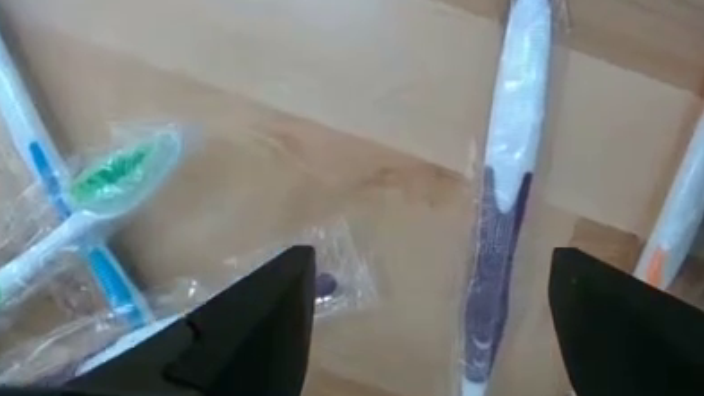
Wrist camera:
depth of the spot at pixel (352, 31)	16 centimeters
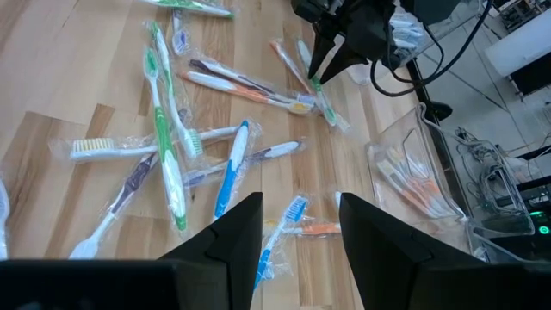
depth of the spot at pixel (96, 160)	24 centimeters
